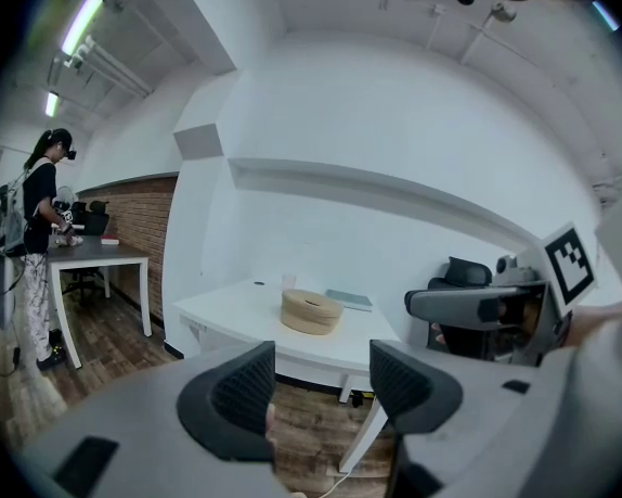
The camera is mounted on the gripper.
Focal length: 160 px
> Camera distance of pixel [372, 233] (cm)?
It's 92.5 cm away.
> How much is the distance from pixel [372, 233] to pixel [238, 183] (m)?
My estimate is 0.951 m.
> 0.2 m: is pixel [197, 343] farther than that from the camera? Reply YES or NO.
YES
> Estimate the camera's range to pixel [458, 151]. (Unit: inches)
I'd say 27.1 in.
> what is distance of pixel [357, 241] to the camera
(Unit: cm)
I'd estimate 94.0 cm.
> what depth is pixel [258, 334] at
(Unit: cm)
Depth: 42.6 cm.
